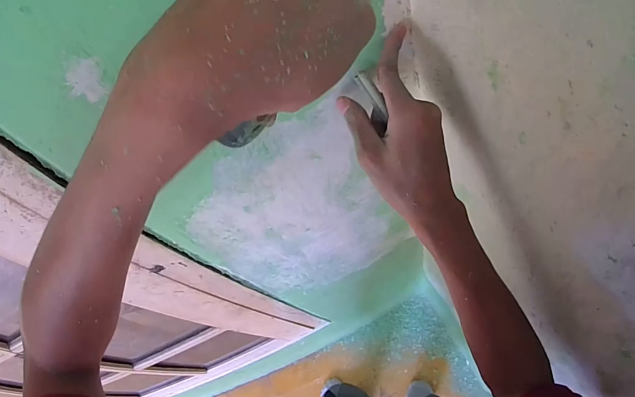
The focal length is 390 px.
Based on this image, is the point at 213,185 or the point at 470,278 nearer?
the point at 470,278

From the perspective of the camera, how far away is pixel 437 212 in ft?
1.005

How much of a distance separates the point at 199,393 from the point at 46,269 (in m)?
1.538

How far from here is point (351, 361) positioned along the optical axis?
142.7 cm

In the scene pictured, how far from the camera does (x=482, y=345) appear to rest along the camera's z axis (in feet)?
1.123

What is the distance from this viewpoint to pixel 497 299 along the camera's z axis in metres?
0.333

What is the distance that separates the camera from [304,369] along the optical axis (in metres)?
1.450

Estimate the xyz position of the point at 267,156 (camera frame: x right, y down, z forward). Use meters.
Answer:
(-0.048, -0.040, 0.367)

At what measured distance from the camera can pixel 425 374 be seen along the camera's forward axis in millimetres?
1344

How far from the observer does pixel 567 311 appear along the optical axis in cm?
31.2

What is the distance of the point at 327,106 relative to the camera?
0.351 m

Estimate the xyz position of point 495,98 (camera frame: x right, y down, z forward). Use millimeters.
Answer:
(134, -71, 260)

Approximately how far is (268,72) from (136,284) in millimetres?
431

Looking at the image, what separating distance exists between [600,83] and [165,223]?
38.5cm

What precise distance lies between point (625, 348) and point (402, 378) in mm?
1274

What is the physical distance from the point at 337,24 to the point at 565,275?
0.303 m

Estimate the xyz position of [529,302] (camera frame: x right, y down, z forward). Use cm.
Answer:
(25.3, 13.2, 40.2)

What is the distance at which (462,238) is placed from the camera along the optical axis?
315mm

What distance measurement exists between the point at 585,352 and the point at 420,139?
0.952 feet
